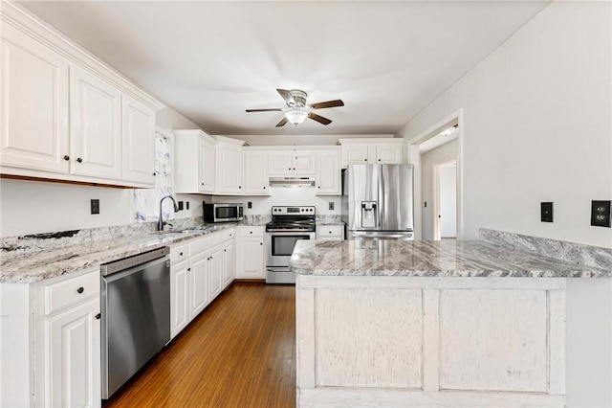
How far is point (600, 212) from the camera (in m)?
1.272
